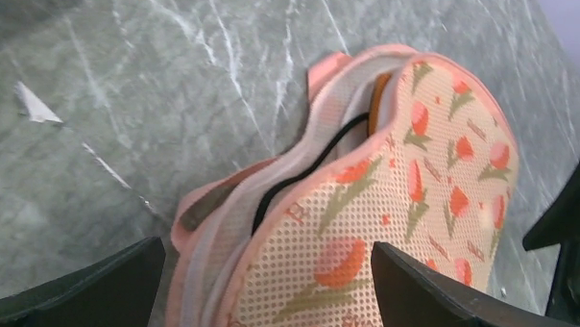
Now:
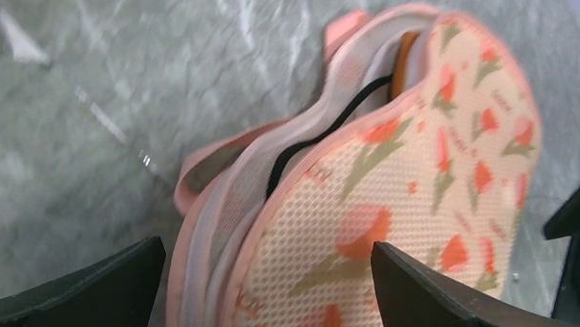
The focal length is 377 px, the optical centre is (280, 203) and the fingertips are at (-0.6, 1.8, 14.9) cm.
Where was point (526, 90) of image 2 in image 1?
[501, 117]
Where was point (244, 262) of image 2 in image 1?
[232, 293]
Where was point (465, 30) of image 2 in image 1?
[437, 67]
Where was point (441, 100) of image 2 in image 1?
[413, 135]
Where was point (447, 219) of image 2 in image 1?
[423, 245]
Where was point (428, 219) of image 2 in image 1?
[403, 247]
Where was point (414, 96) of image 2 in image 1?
[384, 137]
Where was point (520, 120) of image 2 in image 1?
[496, 145]
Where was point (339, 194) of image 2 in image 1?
[316, 229]
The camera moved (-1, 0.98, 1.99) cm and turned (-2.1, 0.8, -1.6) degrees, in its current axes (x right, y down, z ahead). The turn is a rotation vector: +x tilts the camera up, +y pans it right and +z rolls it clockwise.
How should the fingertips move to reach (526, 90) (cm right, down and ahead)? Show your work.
In image 1: (501, 117)
Lens distortion: small
Without the rotation = (501, 117) rotated by (2.1, -0.8, 1.6) degrees = (498, 109)
Shift in x = 498 - 526 = -28 px
Pixels from centre = 498 - 280 = 218 px
Depth = (focal length * move right - pixels from centre * move ahead) / shift = (377 * (-1) - 218 * 1.99) / (-28) = (-377 - 433.82) / (-28) = -810.82 / (-28) = 29.0 cm
Right of the camera ≈ 19.2 cm
Down from the camera ≈ -8.8 cm
From the fingertips = (right, down, depth) - fingertips = (19.2, -8.8, 29.0) - (-0.6, 1.8, 14.9) = (19.8, -10.6, 14.1) cm
Is that point where the fingertips would close? no
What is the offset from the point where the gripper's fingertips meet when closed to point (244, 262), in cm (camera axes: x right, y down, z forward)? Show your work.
In image 1: (232, 293)
Lens distortion: small
Without the rotation = (232, 293) rotated by (2.1, -0.8, 1.6) degrees = (225, 277)
Shift in x = 225 - 244 = -19 px
Pixels from centre = 225 - 280 = -55 px
Depth = (focal length * move right - pixels from centre * move ahead) / shift = (377 * (-1) - (-55) * 1.99) / (-19) = (-377 - (-109.45)) / (-19) = -267.55 / (-19) = 14.1 cm
Right of the camera = (x - centre x) * depth / focal length = (244 - 280) * 14.1 / 377 = -1.3 cm
Down from the camera = (y - centre y) * depth / focal length = (262 - 203) * 14.1 / 377 = 2.2 cm
From the fingertips = (right, down, depth) - fingertips = (-1.3, 2.2, 14.1) - (-0.6, 1.8, 14.9) = (-0.7, 0.4, -0.8) cm
Is that point where the fingertips would close? yes
